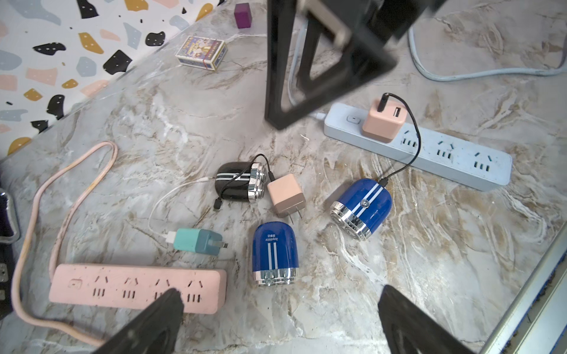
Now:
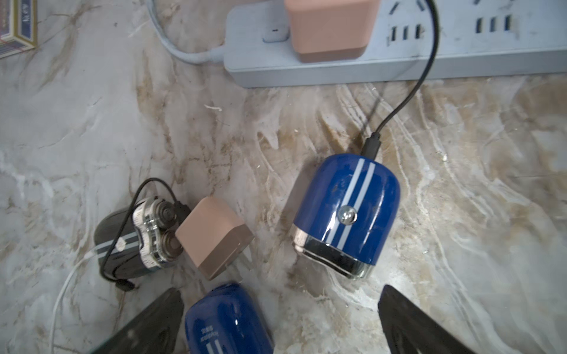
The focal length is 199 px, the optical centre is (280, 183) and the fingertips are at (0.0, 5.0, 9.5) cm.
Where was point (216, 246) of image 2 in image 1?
[289, 197]
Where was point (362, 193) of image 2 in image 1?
[374, 197]
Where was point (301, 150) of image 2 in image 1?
[345, 174]
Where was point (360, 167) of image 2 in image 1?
[376, 186]
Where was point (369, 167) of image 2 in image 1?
[380, 188]
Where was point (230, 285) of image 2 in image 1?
[285, 224]
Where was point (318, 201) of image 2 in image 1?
[353, 192]
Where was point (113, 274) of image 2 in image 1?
[222, 192]
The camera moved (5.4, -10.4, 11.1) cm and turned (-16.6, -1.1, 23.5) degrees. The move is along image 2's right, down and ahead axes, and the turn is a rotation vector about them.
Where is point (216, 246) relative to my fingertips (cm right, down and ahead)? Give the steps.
In image 1: (289, 197)
Lens distortion: small
Corrected for the turn = (289, 197) rotated by (16.6, 1.1, -23.5) degrees = (286, 134)
Parallax in y = 134 − 246 = -112 px
Pixels from centre = 134 − 183 = -49 px
Depth = (focal length × move down − pixels from centre × move ahead) ÷ parallax = (199 × (-10.4) − (-49) × 11.1) ÷ (-112) = (-2069.6 − (-543.9)) ÷ (-112) = -1525.7 ÷ (-112) = 13.6 cm
Right of the camera ≈ -4.4 cm
Down from the camera ≈ 4.0 cm
Offset = (right, down, depth) − fingertips = (-4.4, 4.0, 13.6) − (0.0, 5.0, 9.5) = (-4.4, -1.0, 4.1) cm
Between the fingers? no
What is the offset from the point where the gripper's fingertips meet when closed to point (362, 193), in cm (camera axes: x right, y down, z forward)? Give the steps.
In image 1: (374, 197)
Lens distortion: small
Corrected for the turn = (374, 197) rotated by (16.6, 1.1, -23.5) degrees = (369, 98)
Parallax in y = 98 − 193 = -95 px
Pixels from centre = 98 − 183 = -85 px
Depth = (focal length × move down − pixels from centre × move ahead) ÷ parallax = (199 × (-10.4) − (-85) × 11.1) ÷ (-95) = (-2069.6 − (-943.5)) ÷ (-95) = -1126.1 ÷ (-95) = 11.9 cm
Right of the camera = (x − centre x) × depth ÷ focal length = (362 − 280) × 11.9 ÷ 199 = 4.9 cm
Down from the camera = (y − centre y) × depth ÷ focal length = (193 − 183) × 11.9 ÷ 199 = 0.6 cm
Offset = (right, down, depth) − fingertips = (4.9, 0.6, 11.9) − (0.0, 5.0, 9.5) = (4.9, -4.4, 2.4) cm
Between the fingers? no
